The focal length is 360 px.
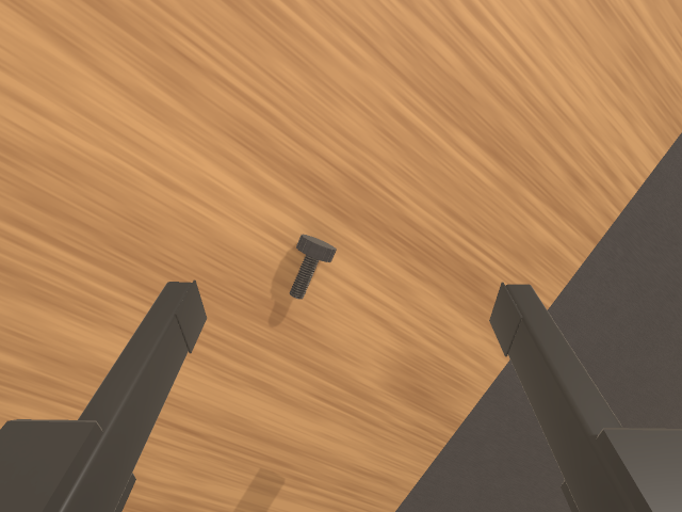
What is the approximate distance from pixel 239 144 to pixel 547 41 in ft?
0.556

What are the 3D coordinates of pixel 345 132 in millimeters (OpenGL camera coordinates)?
(2, 61, -179)

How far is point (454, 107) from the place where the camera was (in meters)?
0.188

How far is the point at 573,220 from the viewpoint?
0.740ft

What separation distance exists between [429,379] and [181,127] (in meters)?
0.200

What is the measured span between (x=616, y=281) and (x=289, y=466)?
1301 millimetres

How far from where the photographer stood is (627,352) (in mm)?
1250

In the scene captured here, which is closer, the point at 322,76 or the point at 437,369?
the point at 322,76

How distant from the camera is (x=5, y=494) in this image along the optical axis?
65 millimetres

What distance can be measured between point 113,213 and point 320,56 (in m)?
0.119

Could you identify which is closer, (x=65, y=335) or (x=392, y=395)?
(x=65, y=335)

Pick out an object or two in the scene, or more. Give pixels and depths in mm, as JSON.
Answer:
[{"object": "bolt", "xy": [310, 262], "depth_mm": 178}]

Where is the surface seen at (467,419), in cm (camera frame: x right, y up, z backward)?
(40.4, -52.3, -115.6)

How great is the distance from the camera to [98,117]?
15.3cm

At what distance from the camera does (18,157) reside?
150mm

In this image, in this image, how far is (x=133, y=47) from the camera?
0.149 metres

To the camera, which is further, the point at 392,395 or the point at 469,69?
the point at 392,395

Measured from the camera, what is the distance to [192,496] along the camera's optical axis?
0.213 meters
